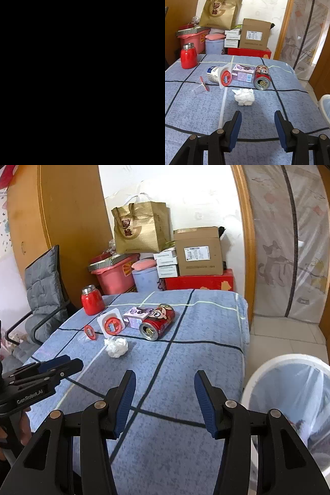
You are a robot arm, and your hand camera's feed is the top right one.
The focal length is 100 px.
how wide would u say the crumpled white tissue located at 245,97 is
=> ~0.049 metres.
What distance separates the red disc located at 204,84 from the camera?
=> ~0.228 metres.
